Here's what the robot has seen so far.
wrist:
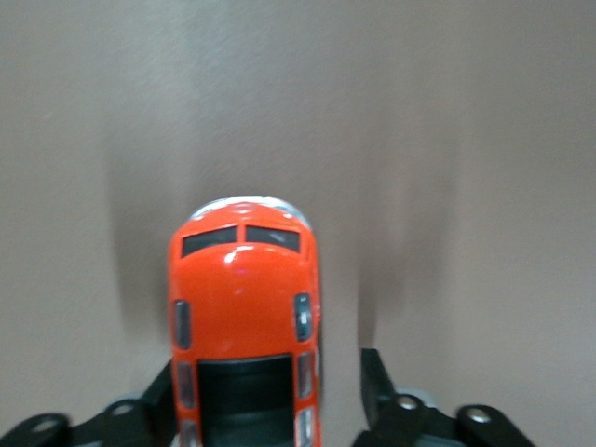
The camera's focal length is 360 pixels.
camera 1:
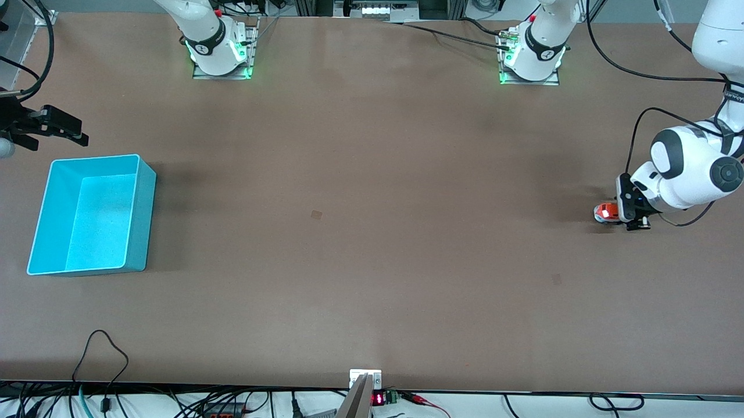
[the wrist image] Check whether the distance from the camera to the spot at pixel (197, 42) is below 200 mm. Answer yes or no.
Yes
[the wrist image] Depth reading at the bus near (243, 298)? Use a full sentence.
The bus near (243, 298) is at a depth of 108 mm.
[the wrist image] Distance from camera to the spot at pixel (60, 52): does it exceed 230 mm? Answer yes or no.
No
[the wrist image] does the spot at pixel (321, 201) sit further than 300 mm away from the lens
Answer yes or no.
No
